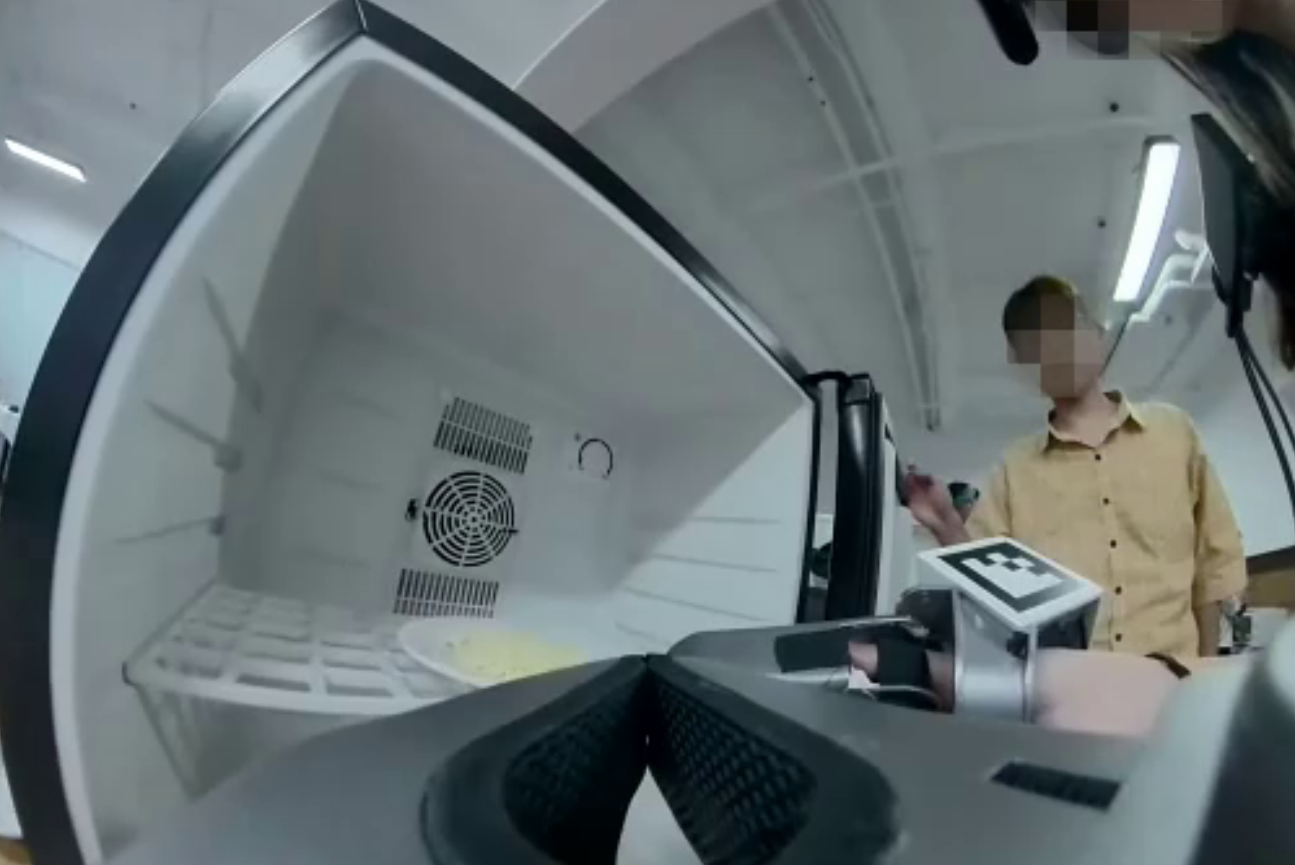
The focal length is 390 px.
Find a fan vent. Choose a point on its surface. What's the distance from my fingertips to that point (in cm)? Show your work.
Where the fingertips would meet: pixel (661, 651), depth ~ 11.0 cm
Fan vent: pixel (468, 513), depth ~ 30.9 cm
Forward = object depth - fingertip depth = 30.9 - 11.0 = 19.9 cm
Right of the fingertips ~ -14.6 cm
Down from the fingertips ~ -1.9 cm
Straight-line distance = sqrt(forward**2 + right**2 + down**2) = sqrt(19.9**2 + (-14.6)**2 + (-1.9)**2) = 24.8 cm
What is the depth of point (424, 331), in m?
0.275
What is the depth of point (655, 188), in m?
2.262
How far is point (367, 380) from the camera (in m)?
0.256
